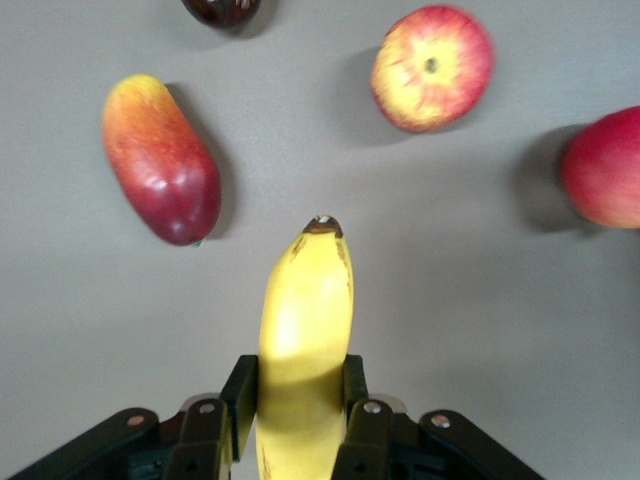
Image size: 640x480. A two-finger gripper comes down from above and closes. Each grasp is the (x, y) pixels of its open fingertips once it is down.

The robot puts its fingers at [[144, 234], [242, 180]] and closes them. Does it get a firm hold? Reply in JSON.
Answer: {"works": true}

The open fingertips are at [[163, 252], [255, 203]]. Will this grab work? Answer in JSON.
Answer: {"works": false, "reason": "slips"}

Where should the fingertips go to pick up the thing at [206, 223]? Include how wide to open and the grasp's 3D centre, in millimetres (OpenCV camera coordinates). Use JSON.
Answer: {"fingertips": [[119, 191], [218, 130]], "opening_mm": 89, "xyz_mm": [-114, -61, 282]}

